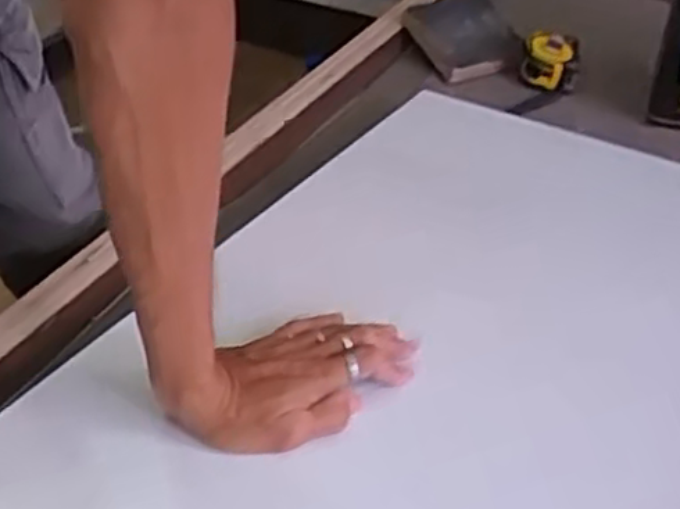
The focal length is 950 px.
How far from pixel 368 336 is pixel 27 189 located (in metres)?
0.294

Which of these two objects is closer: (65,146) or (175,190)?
(175,190)

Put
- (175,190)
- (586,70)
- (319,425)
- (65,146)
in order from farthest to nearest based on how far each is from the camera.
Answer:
(586,70) > (65,146) > (319,425) > (175,190)

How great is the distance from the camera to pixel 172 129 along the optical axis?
1.482ft

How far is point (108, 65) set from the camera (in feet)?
1.391

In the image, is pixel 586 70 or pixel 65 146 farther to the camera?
pixel 586 70

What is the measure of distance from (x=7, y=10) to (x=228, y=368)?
0.295 metres

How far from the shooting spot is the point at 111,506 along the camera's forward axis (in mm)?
559

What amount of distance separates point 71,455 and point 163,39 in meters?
0.289

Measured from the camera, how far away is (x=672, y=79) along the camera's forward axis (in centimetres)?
106.2

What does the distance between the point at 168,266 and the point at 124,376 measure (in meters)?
0.180

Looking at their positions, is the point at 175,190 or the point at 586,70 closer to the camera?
the point at 175,190

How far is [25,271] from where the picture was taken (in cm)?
87.4

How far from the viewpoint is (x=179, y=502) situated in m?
0.579

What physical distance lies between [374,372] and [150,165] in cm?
23.1

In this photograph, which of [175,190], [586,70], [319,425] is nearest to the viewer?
[175,190]

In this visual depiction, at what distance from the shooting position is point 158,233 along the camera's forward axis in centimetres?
48.6

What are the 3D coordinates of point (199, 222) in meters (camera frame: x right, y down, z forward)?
(-0.073, -0.016, 0.491)

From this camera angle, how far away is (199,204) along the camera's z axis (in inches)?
19.12

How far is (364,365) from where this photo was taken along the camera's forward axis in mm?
620

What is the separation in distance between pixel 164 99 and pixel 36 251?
47.6cm

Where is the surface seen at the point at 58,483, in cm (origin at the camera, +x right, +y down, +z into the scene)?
(-17.4, 14.2, 57.0)

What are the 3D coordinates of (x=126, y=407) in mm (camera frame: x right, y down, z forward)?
(-144, 103, 628)
